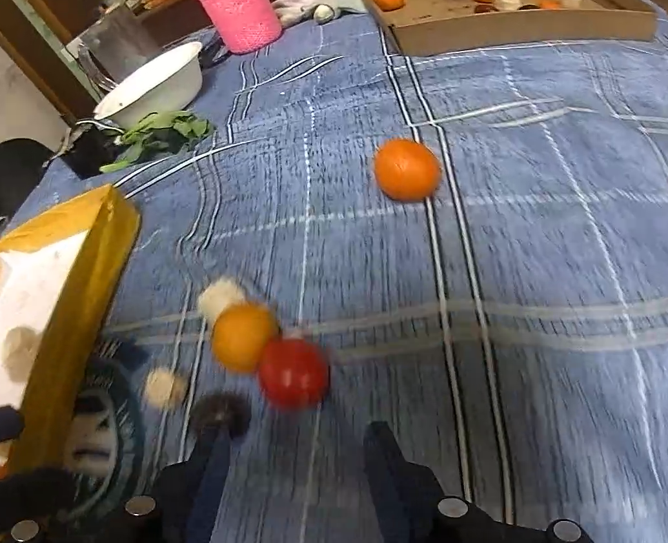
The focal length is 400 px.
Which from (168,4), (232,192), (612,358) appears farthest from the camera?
(168,4)

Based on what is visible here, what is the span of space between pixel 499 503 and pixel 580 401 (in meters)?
0.05

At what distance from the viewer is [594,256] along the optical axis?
0.16 m

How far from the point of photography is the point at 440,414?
0.459 ft

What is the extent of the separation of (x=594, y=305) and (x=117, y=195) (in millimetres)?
306

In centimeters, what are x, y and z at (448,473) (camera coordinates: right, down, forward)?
(4.3, 7.1, 12.6)

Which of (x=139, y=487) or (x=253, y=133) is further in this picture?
(x=253, y=133)

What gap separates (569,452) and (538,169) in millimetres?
151

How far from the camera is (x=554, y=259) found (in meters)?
0.17

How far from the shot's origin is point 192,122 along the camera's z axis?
0.33 meters

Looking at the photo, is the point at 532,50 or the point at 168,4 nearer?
the point at 532,50

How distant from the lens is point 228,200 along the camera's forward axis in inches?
10.22

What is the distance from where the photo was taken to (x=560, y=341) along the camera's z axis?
14.2 centimetres

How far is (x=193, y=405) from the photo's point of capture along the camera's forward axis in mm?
176

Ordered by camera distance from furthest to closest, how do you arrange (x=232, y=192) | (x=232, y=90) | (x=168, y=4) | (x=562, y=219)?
(x=168, y=4)
(x=232, y=90)
(x=232, y=192)
(x=562, y=219)

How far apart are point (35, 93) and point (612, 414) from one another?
1.80 m

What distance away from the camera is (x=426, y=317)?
0.17 meters

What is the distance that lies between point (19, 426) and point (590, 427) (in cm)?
25.5

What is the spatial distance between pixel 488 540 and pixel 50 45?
162.3 cm

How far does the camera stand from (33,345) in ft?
0.73

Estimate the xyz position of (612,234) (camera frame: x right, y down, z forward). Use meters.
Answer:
(0.139, -0.024, 0.162)

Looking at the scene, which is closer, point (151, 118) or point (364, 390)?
point (364, 390)

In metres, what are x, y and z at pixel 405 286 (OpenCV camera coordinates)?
(0.033, 0.006, 0.180)
